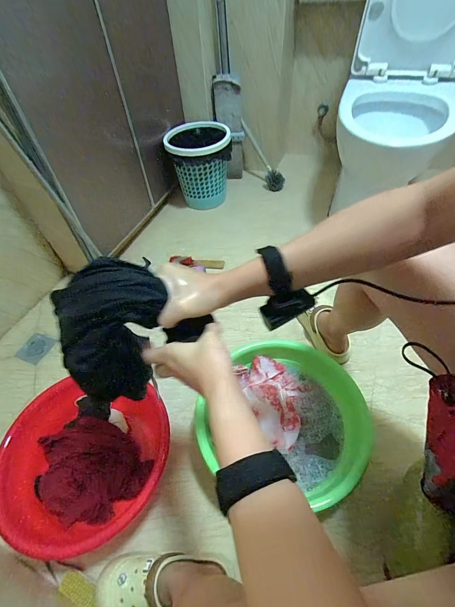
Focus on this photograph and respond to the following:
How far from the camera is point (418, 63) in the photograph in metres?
0.980

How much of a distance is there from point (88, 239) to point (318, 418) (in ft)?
2.695

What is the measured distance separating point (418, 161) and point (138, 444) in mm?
1408

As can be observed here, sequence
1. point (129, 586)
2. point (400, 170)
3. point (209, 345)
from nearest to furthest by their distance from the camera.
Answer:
1. point (209, 345)
2. point (129, 586)
3. point (400, 170)

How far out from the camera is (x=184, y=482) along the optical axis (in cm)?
65.5

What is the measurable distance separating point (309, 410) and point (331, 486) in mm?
159

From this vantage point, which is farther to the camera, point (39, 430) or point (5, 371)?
point (5, 371)

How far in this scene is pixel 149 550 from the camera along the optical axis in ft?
1.820

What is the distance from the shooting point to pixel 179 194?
1.256m

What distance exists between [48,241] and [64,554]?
2.957ft

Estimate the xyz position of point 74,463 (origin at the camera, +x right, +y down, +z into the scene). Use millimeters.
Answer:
(-348, 367, 638)

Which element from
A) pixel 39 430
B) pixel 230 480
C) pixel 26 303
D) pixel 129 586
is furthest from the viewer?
pixel 26 303

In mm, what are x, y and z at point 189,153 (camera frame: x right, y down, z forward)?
(-137, -543, 1089)

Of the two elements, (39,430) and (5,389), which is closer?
(39,430)

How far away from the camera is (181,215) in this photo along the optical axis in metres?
1.315

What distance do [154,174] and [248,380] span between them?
0.883 meters

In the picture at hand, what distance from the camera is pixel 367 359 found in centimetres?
81.4

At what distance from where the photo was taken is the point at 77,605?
49.2cm

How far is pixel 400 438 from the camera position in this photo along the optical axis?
2.243 ft

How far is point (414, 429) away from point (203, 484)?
0.523 m

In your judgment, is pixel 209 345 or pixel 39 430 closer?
pixel 209 345

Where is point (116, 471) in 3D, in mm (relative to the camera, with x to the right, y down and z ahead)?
(-257, 390, 649)

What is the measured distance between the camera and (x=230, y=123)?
4.019 ft
